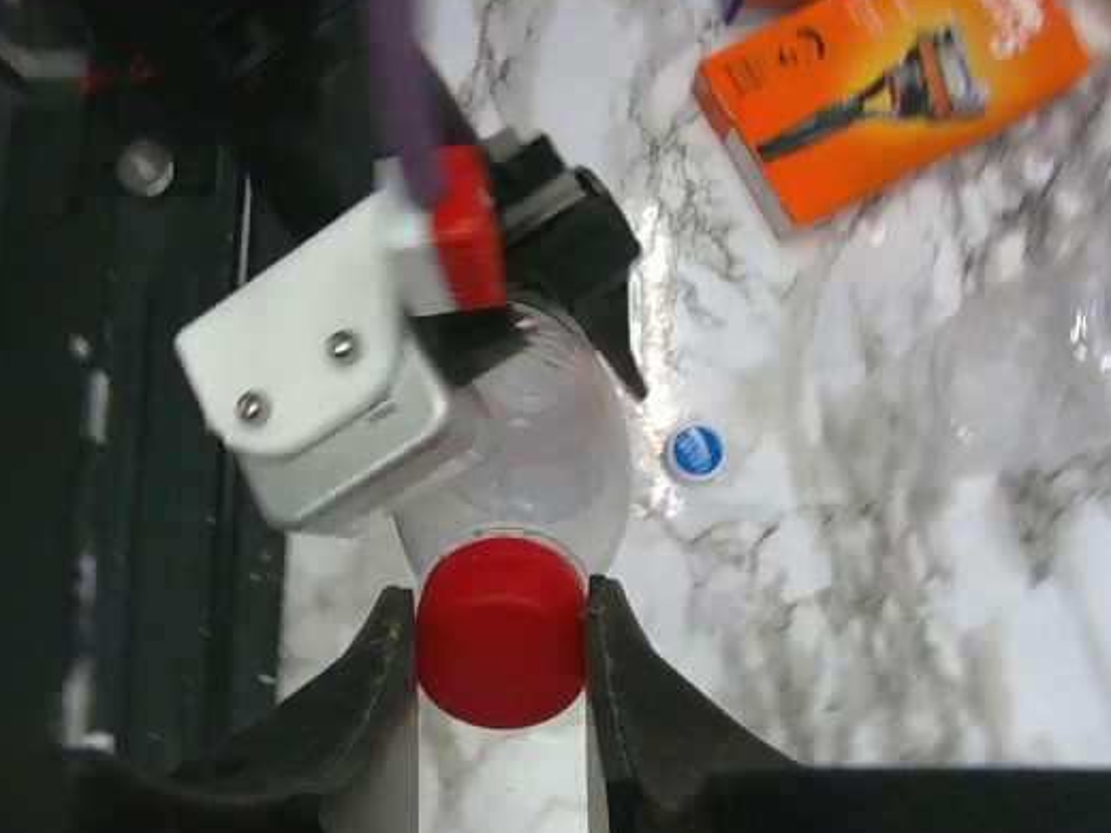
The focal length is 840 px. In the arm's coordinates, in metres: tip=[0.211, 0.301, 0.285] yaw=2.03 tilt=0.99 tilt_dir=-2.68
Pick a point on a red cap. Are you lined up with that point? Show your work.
Red cap: at (501, 614)
Going straight down, the gripper lands at: (512, 602)
Error right in the image ≈ 0.000 m
Error up in the image ≈ -0.001 m
Image right, in the arm's axes = (cos(yaw), sin(yaw)) = (cos(2.03), sin(2.03)) = (-0.443, 0.896)
Image up, in the arm's axes = (-sin(yaw), cos(yaw)) = (-0.896, -0.443)
Move = error right · image right + error up · image up = 0.000 · (-0.443, 0.896) + (-0.001) · (-0.896, -0.443) = (0.001, 0.000) m
Target = tip + move = (0.211, 0.301) + (0.001, 0.000) = (0.212, 0.301) m
Distance to move = √(0.001² + 0.000²) = 0.001 m
Lined up (within 0.02 m)? 0.001 < 0.02, so yes
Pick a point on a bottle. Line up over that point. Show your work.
Bottle: at (1056, 364)
Going straight down, the gripper lands at: (512, 602)
Error right in the image ≈ 0.163 m
Error up in the image ≈ 0.069 m
Image right, in the arm's axes = (cos(yaw), sin(yaw)) = (cos(2.03), sin(2.03)) = (-0.443, 0.896)
Image up, in the arm's axes = (-sin(yaw), cos(yaw)) = (-0.896, -0.443)
Move = error right · image right + error up · image up = 0.163 · (-0.443, 0.896) + 0.069 · (-0.896, -0.443) = (-0.134, 0.115) m
Target = tip + move = (0.211, 0.301) + (-0.134, 0.115) = (0.077, 0.416) m
Distance to move = √((-0.134)² + 0.115²) = 0.177 m
Lined up before moving (within 0.02 m)? 0.177 ≥ 0.02, so no
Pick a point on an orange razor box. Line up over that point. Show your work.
Orange razor box: at (904, 69)
Going straight down, the gripper lands at: (512, 602)
Error right in the image ≈ 0.188 m
Error up in the image ≈ 0.262 m
Image right, in the arm's axes = (cos(yaw), sin(yaw)) = (cos(2.03), sin(2.03)) = (-0.443, 0.896)
Image up, in the arm's axes = (-sin(yaw), cos(yaw)) = (-0.896, -0.443)
Move = error right · image right + error up · image up = 0.188 · (-0.443, 0.896) + 0.262 · (-0.896, -0.443) = (-0.318, 0.052) m
Target = tip + move = (0.211, 0.301) + (-0.318, 0.052) = (-0.107, 0.353) m
Distance to move = √((-0.318)² + 0.052²) = 0.322 m
Lined up before moving (within 0.02 m)? 0.322 ≥ 0.02, so no
